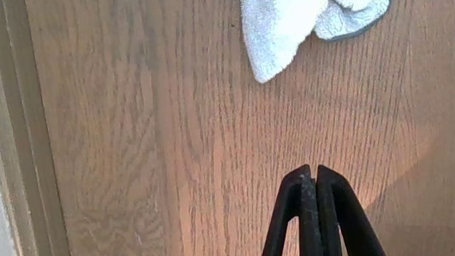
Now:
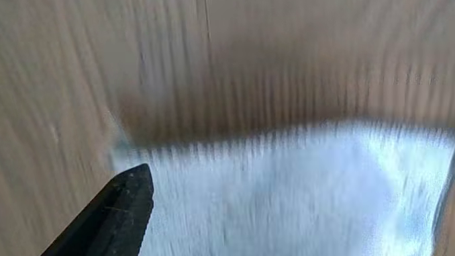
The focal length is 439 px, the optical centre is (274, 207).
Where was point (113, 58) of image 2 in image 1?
out of view
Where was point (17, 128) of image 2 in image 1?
out of view
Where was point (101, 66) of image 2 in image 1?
out of view
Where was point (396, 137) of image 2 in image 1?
out of view
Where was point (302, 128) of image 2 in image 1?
out of view
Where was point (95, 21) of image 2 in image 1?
out of view
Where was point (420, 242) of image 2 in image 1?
out of view
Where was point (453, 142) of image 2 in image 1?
out of view
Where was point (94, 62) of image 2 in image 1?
out of view
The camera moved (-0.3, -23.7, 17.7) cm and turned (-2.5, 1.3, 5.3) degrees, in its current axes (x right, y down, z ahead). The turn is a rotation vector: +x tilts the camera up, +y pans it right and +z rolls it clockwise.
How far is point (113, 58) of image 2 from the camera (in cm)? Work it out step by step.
Match in image 1: out of view, so can't triangulate
Depth ≈ 17.7 cm
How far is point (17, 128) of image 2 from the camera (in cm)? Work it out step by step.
Match in image 1: out of view, so can't triangulate
Depth ≈ 18.8 cm
